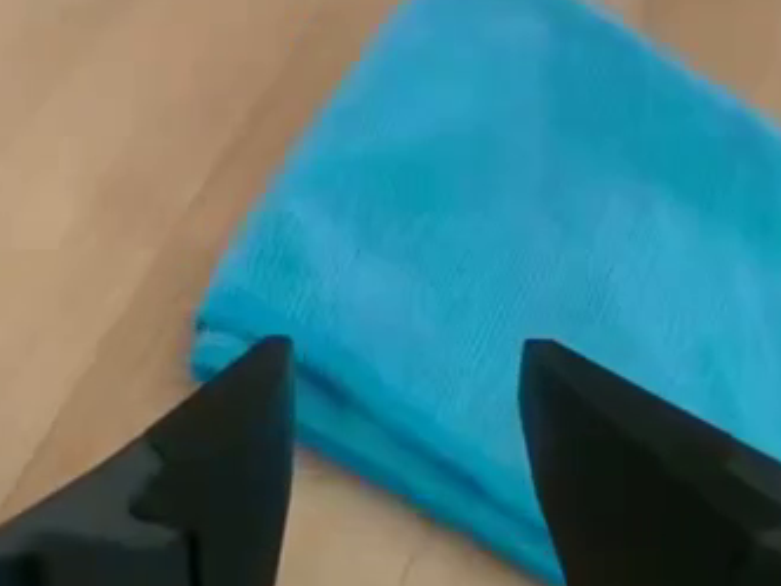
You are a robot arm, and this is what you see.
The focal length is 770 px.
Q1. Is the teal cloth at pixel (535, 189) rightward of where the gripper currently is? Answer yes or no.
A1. yes

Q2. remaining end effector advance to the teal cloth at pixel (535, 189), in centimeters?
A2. 9.7

